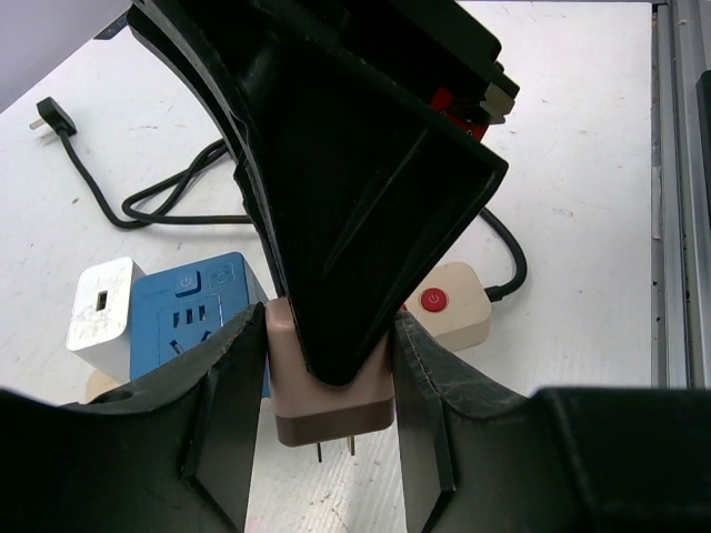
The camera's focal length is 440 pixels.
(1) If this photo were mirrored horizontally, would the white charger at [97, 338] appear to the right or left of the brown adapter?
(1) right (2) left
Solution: (1)
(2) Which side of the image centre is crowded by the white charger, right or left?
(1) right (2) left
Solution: (2)
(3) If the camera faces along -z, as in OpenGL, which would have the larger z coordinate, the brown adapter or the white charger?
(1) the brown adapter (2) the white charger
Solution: (1)
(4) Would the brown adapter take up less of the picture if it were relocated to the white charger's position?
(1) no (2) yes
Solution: (2)
